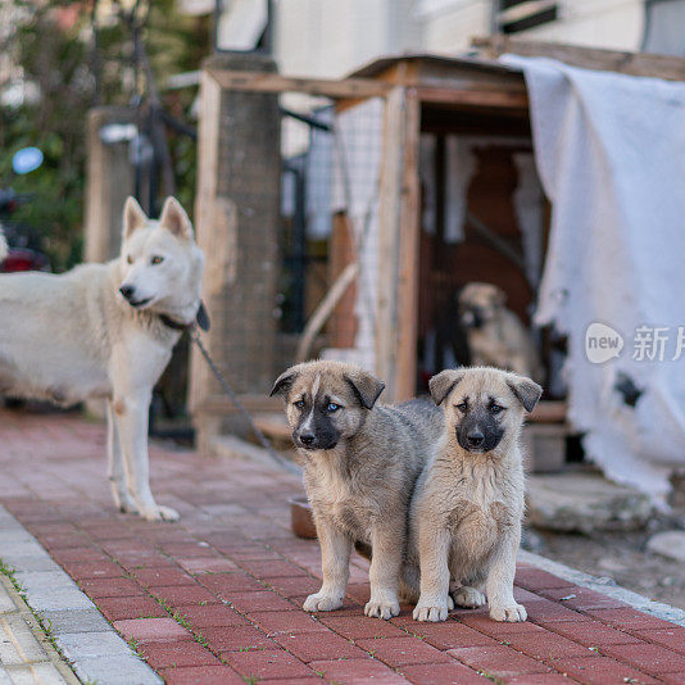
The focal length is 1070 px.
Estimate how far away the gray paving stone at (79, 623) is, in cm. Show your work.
Edge pixels: (41, 620), (105, 620)
True size ≈ 23.5 cm
Apparent size = 105 - 41 = 64 px
Depth = focal length * true size / apparent size = 1070 * 23.5 / 64 = 392.9 cm
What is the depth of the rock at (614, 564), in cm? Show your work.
Edge pixels: (597, 560), (628, 570)
True size ≈ 20.3 cm
Apparent size = sqrt((628 - 597)^2 + (570 - 560)^2) = 33 px
Depth = focal length * true size / apparent size = 1070 * 20.3 / 33 = 658.2 cm
